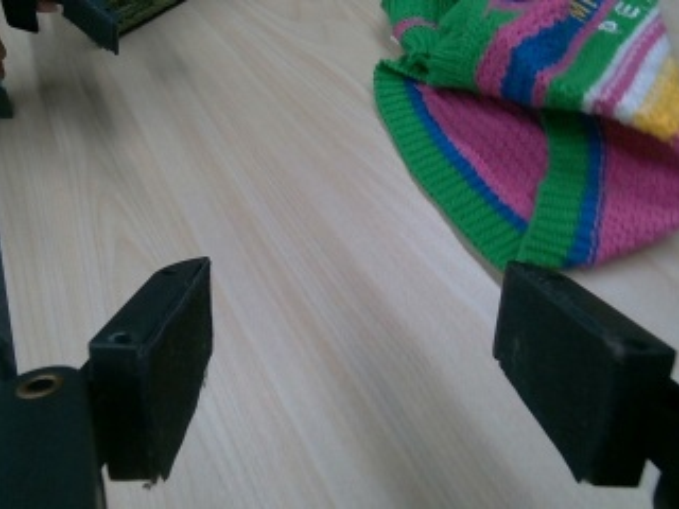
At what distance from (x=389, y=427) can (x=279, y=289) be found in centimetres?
7.5

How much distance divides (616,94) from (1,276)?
1.476 feet

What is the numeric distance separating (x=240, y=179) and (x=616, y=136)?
174mm

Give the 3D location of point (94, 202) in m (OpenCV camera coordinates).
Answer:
(-0.146, -0.031, 0.264)

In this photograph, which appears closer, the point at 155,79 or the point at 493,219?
the point at 493,219

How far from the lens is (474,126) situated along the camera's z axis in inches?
8.84

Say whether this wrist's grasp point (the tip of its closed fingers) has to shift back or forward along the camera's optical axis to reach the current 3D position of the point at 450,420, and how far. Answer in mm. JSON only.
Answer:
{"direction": "forward", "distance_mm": 49}

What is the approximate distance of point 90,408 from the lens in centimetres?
5.9

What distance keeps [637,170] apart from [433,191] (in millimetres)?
78

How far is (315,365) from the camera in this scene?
183 millimetres

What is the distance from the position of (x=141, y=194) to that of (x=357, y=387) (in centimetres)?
17.0

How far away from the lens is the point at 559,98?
0.177 meters

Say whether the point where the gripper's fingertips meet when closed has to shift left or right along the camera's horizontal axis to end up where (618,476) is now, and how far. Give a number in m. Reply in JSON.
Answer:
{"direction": "right", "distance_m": 0.040}

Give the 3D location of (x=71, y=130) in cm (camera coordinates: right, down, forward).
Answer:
(-18.8, -8.7, 30.9)

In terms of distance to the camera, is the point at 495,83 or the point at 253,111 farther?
the point at 253,111

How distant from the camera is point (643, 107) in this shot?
0.563 ft

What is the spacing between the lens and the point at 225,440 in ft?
0.572

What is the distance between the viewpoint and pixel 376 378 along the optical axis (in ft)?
0.574

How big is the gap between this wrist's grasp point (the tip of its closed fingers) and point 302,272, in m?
0.096

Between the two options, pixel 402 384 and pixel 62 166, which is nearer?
pixel 402 384

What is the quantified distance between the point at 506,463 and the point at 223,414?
0.103 m

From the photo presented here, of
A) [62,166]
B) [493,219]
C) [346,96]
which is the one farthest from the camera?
[62,166]

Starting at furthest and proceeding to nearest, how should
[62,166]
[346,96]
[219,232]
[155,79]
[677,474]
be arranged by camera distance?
[155,79], [62,166], [346,96], [219,232], [677,474]

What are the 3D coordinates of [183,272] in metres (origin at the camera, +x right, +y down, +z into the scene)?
(-0.031, 0.004, 0.089)

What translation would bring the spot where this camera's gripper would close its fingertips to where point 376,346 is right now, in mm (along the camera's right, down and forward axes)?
(13, 29, 69)

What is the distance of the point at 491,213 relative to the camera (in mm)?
198

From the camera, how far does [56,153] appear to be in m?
0.298
